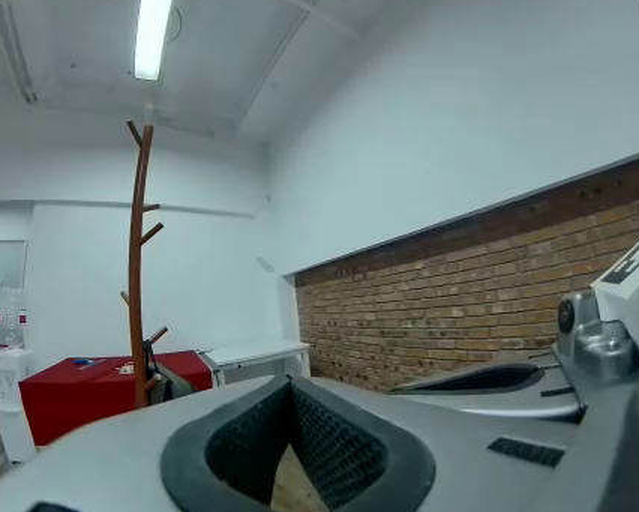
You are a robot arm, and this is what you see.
extra depth of the coat rack at (137,262) over the bag at (156,389) - 0.07 metres.
extra depth of the spot at (255,209) over the spot at (240,59) - 0.86 metres.
extra depth of the spot at (99,287) over the spot at (476,292) - 0.32 metres.
